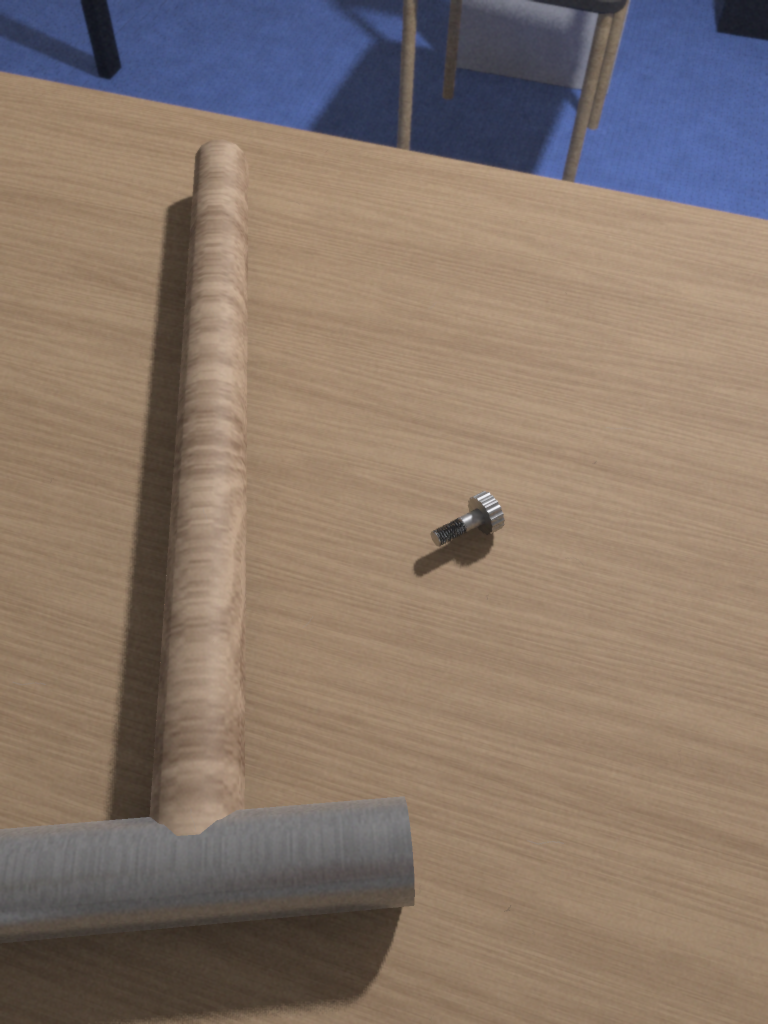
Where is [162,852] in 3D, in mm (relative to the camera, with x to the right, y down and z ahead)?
(-54, 83, 208)

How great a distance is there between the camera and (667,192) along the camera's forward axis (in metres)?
1.986

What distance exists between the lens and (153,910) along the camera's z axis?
0.672ft

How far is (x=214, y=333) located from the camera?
1.033 feet

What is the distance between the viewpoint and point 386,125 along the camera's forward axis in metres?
2.118

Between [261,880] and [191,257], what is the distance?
0.800ft

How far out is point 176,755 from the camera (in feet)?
0.732

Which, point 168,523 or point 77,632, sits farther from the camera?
point 168,523

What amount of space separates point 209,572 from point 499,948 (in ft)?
0.428

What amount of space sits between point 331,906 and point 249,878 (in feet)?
0.072

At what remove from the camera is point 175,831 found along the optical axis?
21.2 centimetres

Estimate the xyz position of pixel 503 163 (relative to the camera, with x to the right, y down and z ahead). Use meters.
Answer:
(0.286, -0.834, 2.036)

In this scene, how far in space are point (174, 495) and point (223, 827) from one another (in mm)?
110

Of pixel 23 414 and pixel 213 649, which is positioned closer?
pixel 213 649

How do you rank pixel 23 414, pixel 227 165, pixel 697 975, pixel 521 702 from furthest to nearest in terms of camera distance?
pixel 227 165 → pixel 23 414 → pixel 521 702 → pixel 697 975

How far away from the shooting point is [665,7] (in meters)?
2.532

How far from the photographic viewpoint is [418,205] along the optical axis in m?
0.406
